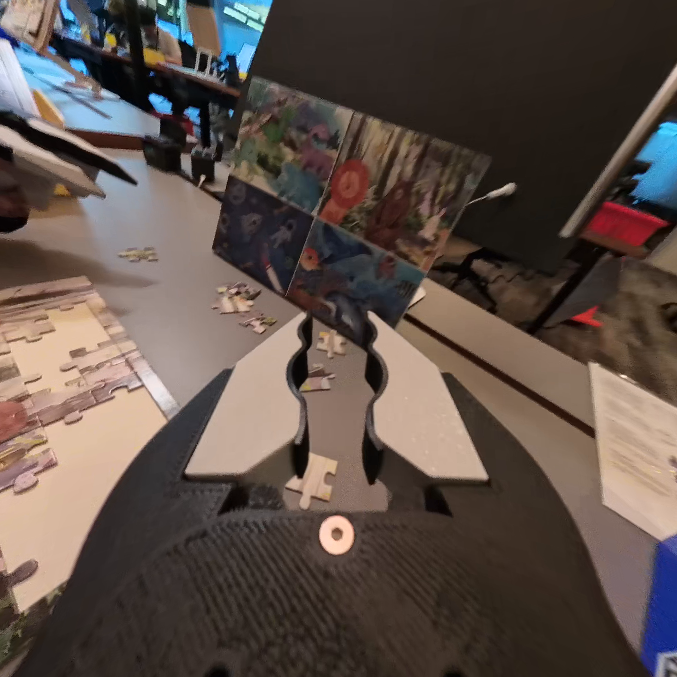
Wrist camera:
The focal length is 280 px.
<question>How far back from the lens is the spot at pixel (294, 99) in millimetres?</question>
<answer>327</answer>
<question>How far back from the lens is the spot at pixel (429, 147) in millimetres?</question>
<answer>275</answer>
<question>How far back from the lens is the paper sheet at (641, 439) in millimetres?</question>
<answer>349</answer>
<question>How far back from the lens is the spot at pixel (659, 217) in millimetres?</question>
<answer>4827</answer>
<question>How far back from the lens is the spot at pixel (504, 467) in millimetres?</question>
<answer>65</answer>
<question>How far back from the lens is the spot at pixel (549, 104) in millimetres?</question>
<answer>259</answer>
